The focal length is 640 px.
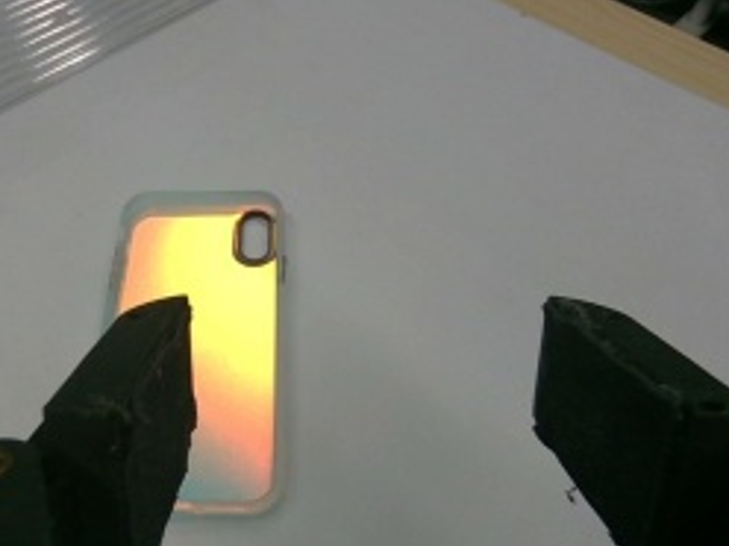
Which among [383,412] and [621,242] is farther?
[621,242]

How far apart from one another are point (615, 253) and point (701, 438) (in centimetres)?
25.4

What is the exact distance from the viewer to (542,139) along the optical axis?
0.352 metres

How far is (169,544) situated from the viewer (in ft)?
0.684

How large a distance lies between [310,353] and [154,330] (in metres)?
0.176

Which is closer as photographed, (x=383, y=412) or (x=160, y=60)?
(x=383, y=412)

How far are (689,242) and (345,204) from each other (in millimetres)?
165

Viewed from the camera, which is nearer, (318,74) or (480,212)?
(480,212)

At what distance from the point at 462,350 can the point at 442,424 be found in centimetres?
3.5

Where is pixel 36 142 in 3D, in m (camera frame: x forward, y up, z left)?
(0.312, 0.066, 0.166)

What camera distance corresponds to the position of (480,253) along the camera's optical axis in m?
0.301

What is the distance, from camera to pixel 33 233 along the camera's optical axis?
0.279 metres

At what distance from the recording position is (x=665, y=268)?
307 mm

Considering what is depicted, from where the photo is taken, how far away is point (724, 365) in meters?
0.278

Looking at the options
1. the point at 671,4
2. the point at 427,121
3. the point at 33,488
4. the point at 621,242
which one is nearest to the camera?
the point at 33,488

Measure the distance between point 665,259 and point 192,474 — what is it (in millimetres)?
233

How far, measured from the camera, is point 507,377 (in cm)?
26.3

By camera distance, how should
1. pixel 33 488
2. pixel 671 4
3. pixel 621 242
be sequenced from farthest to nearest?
pixel 671 4 → pixel 621 242 → pixel 33 488

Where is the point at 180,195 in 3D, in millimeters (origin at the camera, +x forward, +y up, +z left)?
(302, 37, 88)

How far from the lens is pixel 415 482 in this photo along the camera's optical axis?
0.232m

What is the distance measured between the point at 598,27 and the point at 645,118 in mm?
116

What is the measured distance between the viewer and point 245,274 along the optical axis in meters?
0.278

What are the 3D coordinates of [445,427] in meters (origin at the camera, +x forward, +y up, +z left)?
(0.247, -0.060, -0.031)
